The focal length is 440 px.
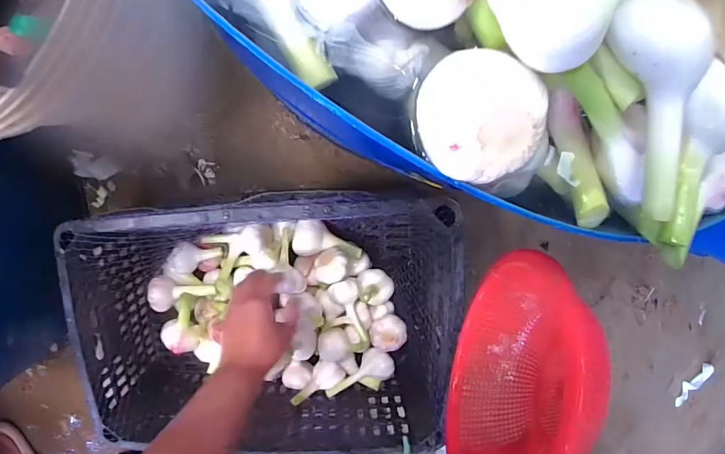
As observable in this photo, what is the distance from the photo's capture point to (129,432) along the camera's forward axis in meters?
0.45

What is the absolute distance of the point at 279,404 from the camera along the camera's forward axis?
55.9 centimetres

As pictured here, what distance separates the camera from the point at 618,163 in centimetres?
18.5

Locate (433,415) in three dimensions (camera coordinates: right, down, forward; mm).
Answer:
(97, 229, 500)

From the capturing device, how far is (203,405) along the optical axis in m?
0.35

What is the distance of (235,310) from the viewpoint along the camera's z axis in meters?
0.44

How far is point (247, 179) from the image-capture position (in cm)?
64.6

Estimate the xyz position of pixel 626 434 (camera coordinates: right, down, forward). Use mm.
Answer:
(686, 487, 837)

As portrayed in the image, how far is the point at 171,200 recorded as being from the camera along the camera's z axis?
630 millimetres

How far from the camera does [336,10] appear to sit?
169 mm

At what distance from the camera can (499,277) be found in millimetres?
372

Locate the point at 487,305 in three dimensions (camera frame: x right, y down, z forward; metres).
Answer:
(0.125, 0.075, 0.408)
